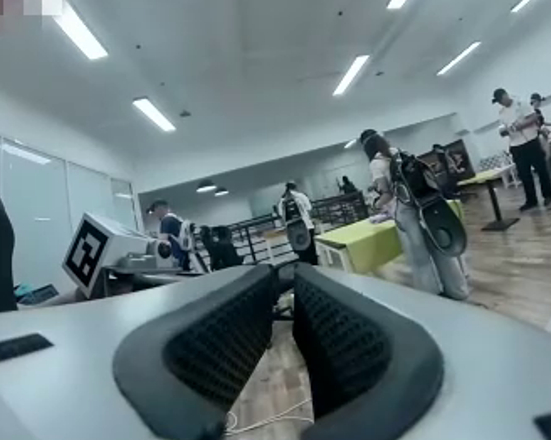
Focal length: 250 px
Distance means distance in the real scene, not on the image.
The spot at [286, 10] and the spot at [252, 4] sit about 1.7 ft from each other.
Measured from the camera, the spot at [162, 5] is 6.9 ft away.
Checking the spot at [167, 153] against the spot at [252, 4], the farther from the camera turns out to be the spot at [167, 153].
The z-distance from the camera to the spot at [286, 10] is 8.6 ft.
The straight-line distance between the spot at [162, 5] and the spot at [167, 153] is 10.3 ft.
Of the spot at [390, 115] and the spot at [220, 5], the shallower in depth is the spot at [220, 5].
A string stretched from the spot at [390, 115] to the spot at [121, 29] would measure 18.1 ft.
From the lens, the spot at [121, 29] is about 7.4 ft away.
